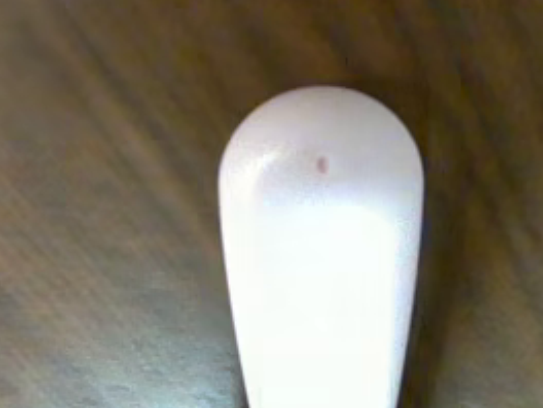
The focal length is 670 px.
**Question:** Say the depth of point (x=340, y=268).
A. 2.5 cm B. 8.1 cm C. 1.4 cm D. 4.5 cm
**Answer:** B

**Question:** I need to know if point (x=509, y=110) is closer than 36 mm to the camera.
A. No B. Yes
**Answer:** A

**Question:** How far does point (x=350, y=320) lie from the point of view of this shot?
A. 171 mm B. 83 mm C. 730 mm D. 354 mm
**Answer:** B

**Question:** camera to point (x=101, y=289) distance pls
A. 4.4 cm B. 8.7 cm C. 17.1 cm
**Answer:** B

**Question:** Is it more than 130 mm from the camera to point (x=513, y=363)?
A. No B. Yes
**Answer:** A

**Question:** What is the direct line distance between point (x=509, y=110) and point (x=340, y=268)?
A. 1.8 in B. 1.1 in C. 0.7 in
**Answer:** B

